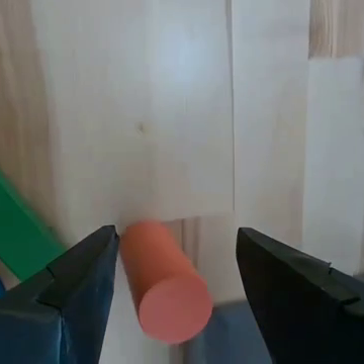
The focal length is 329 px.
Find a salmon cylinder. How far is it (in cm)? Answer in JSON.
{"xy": [164, 281], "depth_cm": 12.1}
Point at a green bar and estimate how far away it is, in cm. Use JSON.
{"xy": [6, 223], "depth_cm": 14.9}
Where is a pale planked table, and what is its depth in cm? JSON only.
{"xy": [153, 111], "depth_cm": 16.6}
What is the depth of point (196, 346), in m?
0.198
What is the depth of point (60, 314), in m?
0.061
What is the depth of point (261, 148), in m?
0.182
